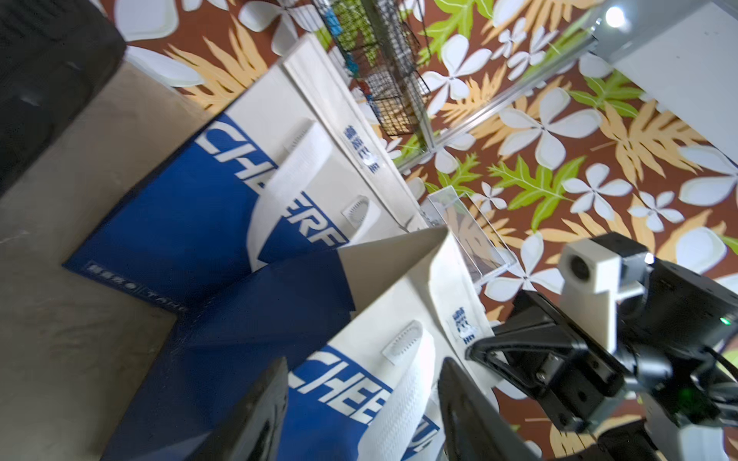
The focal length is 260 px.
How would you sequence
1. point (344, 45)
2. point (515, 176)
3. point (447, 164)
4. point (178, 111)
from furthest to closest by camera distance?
point (447, 164), point (515, 176), point (178, 111), point (344, 45)

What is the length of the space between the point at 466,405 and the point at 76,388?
28.0 centimetres

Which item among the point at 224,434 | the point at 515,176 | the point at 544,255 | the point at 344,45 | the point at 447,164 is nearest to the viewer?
the point at 224,434

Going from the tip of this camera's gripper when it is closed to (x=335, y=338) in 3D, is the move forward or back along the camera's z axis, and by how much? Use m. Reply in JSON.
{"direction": "forward", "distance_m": 0.044}

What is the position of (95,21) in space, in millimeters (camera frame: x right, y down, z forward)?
(-279, -198, 266)

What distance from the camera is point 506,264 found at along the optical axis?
0.728 metres

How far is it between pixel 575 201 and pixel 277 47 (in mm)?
832

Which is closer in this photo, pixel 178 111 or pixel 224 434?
pixel 224 434

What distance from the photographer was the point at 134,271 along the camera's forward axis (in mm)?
228

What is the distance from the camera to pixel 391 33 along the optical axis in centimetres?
52.0

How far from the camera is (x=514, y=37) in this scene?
680 millimetres

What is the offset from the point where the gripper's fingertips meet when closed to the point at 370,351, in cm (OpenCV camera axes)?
(0.2, 1.7, 5.5)

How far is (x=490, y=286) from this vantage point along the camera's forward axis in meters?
0.769

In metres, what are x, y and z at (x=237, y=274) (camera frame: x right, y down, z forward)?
(-0.131, 0.046, 0.263)

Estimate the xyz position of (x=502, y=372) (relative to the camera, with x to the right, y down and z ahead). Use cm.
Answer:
(12.1, 12.1, 22.9)

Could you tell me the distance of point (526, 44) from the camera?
2.365 feet

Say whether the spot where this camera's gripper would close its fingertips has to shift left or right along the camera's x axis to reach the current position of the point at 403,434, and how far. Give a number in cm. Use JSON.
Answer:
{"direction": "right", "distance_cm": 2.1}

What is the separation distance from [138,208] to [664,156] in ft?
3.484

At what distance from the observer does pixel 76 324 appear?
0.683 feet

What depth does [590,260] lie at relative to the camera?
0.631 ft

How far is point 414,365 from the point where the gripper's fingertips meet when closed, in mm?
72

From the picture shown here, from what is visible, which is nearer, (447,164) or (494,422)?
(494,422)

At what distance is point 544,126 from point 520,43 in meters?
0.245

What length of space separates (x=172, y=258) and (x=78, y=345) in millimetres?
86

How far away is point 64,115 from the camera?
0.699ft

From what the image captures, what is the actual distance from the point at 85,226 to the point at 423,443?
363 millimetres

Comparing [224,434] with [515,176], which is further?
[515,176]
